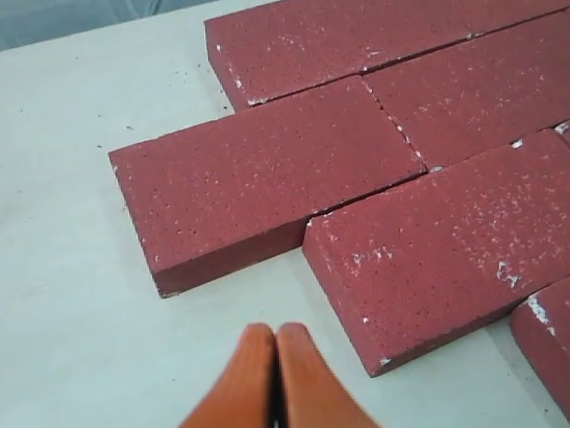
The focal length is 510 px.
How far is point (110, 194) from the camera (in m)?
0.464
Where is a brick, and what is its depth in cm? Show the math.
Location: (223, 193)
Opposite edges: (135, 225), (397, 131)
Size in pixels = √((397 - 135)² + (225 - 131)²) = 278 px
True size ≈ 23.3 cm
Distance from the camera = focal length · true size / size in pixels = 510 · 23.3 / 278 = 42.7 cm
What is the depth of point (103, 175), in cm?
47.4
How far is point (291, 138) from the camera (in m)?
0.438
